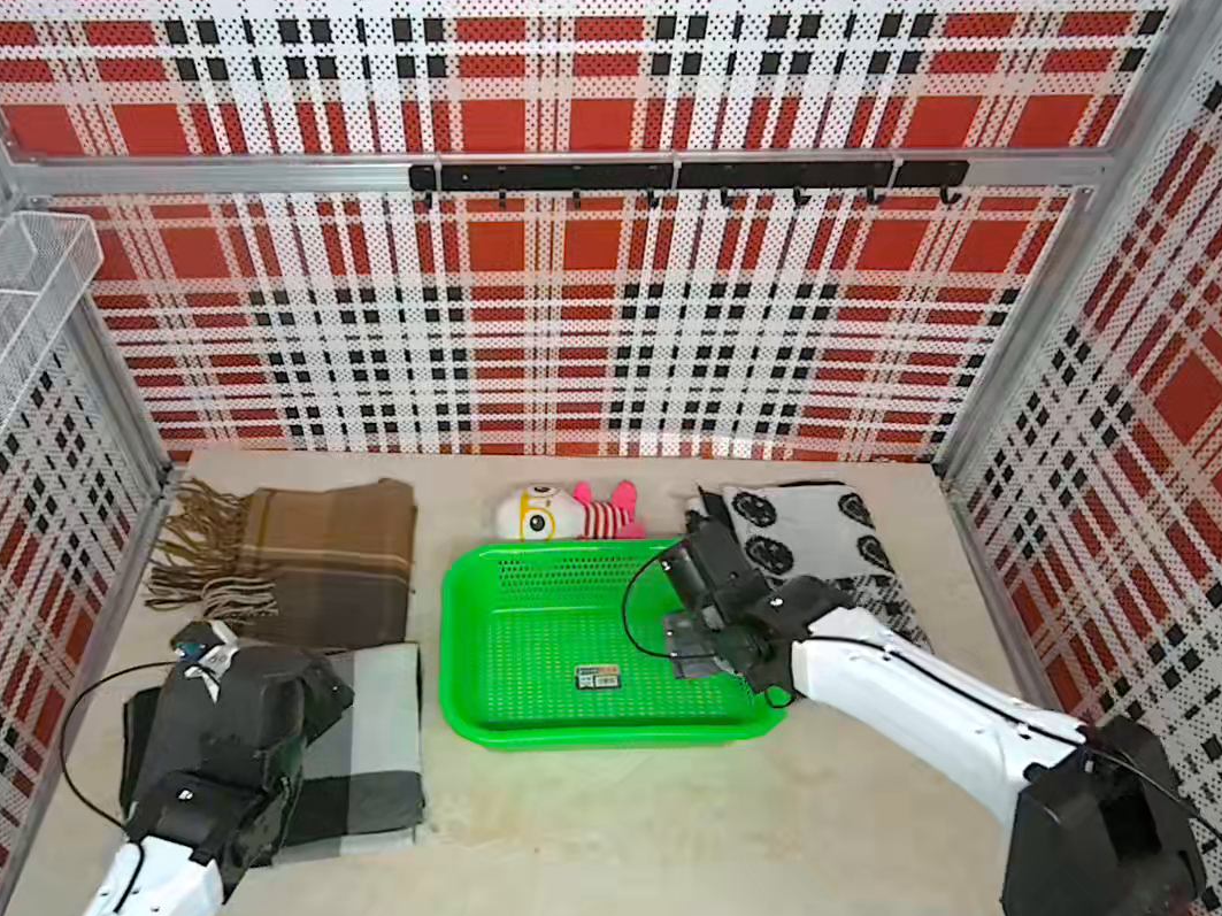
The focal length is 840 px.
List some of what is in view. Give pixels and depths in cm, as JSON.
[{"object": "black hook rail", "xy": [646, 178], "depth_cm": 90.3}]
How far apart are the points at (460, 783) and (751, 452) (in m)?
0.679
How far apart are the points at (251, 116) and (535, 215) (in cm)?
32.2
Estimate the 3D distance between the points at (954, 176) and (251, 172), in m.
0.761
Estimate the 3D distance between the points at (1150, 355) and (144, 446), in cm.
124.9
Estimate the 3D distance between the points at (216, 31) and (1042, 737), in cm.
91.7
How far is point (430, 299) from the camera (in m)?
1.071
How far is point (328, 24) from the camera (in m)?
0.816
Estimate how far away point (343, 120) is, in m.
0.887
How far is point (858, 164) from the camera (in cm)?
90.1
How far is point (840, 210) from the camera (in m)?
0.982
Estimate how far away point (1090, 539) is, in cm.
99.1
